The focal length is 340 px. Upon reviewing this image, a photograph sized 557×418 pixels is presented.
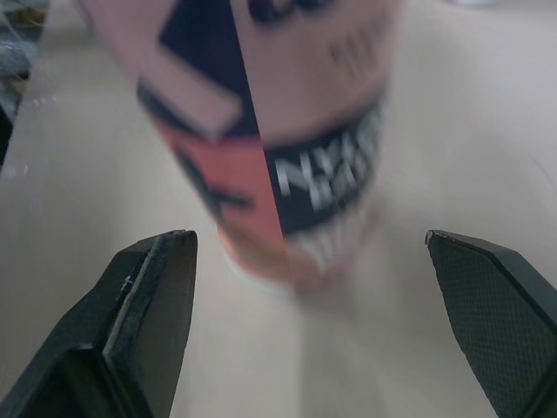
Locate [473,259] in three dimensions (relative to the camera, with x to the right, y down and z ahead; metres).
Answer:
(0.045, 0.012, 0.079)

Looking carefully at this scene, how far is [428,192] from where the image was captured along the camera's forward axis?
0.487 ft

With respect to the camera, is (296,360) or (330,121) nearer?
(330,121)

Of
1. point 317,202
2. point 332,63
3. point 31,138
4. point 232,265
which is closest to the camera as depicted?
point 332,63

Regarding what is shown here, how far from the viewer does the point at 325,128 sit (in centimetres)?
7.5

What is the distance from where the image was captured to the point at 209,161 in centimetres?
7.8

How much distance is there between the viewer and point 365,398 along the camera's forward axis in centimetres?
10.7

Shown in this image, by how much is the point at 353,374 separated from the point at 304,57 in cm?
9.8

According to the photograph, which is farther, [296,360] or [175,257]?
[296,360]

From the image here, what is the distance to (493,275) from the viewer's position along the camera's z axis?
71 mm

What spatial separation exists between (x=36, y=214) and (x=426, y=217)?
175mm

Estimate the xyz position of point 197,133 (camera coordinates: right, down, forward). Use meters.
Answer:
(-0.017, -0.016, 0.072)

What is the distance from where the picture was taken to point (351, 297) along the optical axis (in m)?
0.13

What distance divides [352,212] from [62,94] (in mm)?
198

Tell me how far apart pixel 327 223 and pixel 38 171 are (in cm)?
15.6

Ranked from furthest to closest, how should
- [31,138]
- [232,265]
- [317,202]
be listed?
[31,138], [232,265], [317,202]

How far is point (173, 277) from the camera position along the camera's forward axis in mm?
75

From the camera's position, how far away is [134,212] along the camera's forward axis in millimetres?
153

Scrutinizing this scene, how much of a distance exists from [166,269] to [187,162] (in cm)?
2.7

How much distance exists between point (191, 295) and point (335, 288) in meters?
0.06

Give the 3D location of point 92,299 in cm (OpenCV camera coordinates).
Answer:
(-3.4, 1.6, 6.1)

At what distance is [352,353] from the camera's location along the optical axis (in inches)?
4.56

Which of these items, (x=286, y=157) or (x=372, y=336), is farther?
(x=372, y=336)
